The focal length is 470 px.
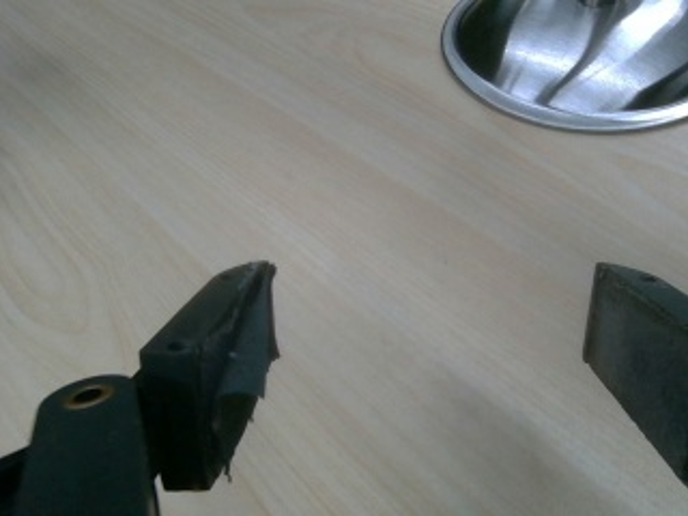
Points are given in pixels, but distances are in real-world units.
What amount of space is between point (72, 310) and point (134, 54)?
6.71 inches

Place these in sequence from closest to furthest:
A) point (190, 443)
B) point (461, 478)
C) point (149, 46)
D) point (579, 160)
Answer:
point (190, 443)
point (461, 478)
point (579, 160)
point (149, 46)

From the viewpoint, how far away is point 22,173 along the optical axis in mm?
245

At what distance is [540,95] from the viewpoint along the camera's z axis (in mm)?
205

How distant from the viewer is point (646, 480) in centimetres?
12.1

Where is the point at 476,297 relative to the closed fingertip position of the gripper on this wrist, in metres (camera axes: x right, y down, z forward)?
(0.028, 0.005, 0.050)

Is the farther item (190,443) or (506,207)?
(506,207)

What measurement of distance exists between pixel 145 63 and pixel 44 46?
3.29 inches

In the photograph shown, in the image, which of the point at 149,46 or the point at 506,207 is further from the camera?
the point at 149,46

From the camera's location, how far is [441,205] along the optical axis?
18.5 centimetres

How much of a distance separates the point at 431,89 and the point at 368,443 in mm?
165

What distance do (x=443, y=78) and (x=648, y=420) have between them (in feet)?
0.626

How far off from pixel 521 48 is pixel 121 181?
0.666ft

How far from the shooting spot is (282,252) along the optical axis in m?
0.188

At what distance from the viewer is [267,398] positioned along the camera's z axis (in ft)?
0.513

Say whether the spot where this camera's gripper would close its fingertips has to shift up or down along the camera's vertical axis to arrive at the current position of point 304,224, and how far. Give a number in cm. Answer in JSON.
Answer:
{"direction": "up", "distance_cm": 2.2}

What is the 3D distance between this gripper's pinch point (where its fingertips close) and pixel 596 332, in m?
0.039

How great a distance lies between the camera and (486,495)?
0.420ft

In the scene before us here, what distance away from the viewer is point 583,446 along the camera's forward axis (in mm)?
129

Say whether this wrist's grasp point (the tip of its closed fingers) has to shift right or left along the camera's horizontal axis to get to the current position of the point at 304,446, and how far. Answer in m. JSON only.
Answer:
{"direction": "left", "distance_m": 0.031}

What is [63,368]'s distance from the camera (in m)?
0.178

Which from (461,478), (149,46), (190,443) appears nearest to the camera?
(190,443)

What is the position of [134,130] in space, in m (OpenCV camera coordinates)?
(-0.106, -0.065, 0.247)

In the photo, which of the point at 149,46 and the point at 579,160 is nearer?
the point at 579,160

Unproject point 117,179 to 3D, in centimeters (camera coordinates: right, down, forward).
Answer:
(-10.6, -3.7, 22.9)

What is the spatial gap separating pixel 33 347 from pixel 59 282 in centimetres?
2.8

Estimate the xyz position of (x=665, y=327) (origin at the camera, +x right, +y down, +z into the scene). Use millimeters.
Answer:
(53, 11, 72)
